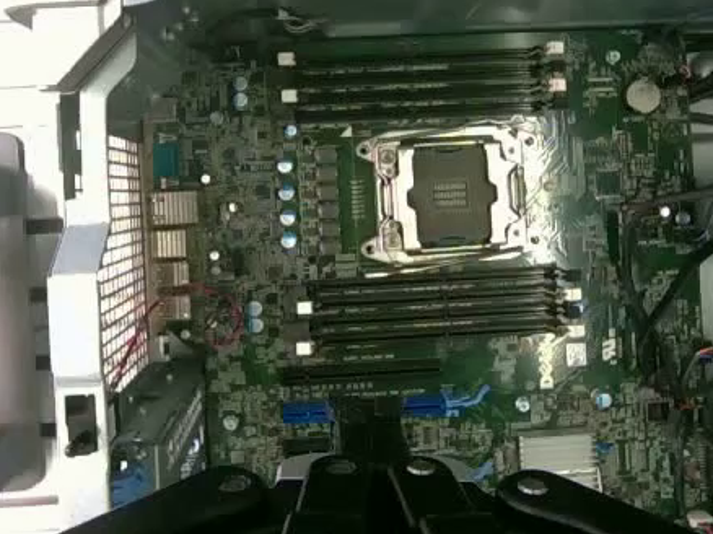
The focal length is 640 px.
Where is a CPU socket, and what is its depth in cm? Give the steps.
Pixel: (453, 188)
Edges: (377, 200), (534, 187)
Span in pixels = √((534 − 377)² + (200 − 187)²) = 158 px
True span ≈ 9.0 cm
Distance from the camera = focal length × true span / span in pixels = 640 × 9.0 / 158 = 36.5 cm
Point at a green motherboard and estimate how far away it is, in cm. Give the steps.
Pixel: (279, 220)
Edges: (155, 289), (617, 273)
Span in pixels = √((617 − 155)² + (289 − 273)²) = 462 px
True span ≈ 25.9 cm
Distance from the camera = focal length × true span / span in pixels = 640 × 25.9 / 462 = 35.9 cm
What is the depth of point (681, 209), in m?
0.365
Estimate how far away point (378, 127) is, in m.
0.363
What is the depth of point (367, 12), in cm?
30.8
